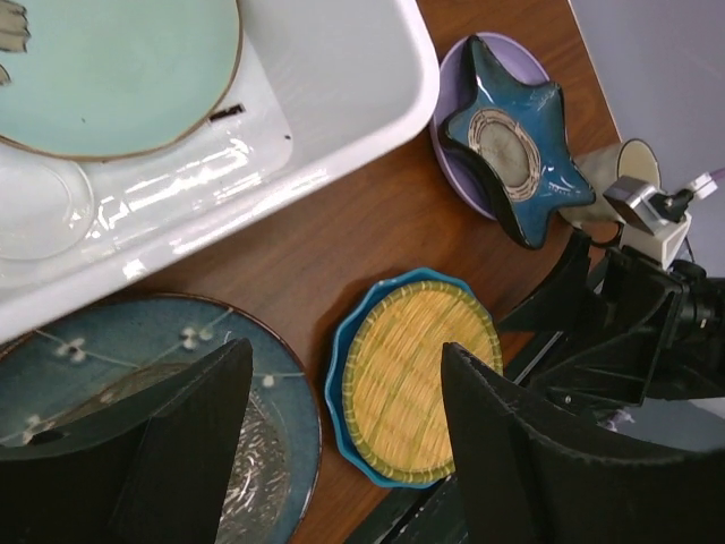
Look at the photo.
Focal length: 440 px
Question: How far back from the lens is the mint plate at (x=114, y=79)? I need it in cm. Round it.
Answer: about 28 cm

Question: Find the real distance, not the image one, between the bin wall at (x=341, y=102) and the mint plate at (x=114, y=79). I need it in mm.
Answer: about 149 mm

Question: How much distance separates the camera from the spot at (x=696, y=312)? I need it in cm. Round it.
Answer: about 35 cm

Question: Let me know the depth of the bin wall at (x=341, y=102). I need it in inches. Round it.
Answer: about 11 in

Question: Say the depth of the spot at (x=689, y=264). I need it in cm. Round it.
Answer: about 38 cm

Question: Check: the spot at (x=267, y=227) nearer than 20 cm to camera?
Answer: no

